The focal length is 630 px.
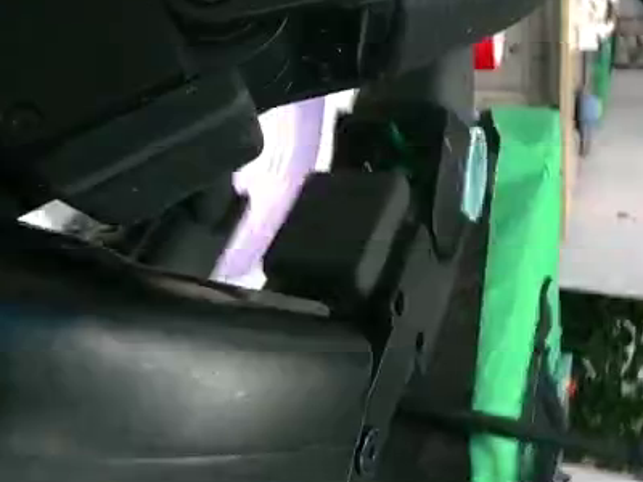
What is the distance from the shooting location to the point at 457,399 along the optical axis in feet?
2.616

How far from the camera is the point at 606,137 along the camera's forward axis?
3.173m

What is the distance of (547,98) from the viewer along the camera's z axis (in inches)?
90.40

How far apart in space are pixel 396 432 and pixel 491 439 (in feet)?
0.378

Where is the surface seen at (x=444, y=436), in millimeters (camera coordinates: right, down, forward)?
(149, 236, 765)

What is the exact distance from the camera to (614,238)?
283.3cm

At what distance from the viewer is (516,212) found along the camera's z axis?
102.4 centimetres

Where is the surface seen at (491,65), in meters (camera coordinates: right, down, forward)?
(0.227, -0.236, 0.815)

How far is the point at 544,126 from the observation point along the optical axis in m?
1.161

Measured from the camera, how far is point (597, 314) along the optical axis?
466.4 centimetres

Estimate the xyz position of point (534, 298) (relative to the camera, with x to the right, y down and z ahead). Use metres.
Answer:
(0.350, 0.094, 1.015)

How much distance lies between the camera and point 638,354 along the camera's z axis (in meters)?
4.604

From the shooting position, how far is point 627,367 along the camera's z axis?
4.585 meters
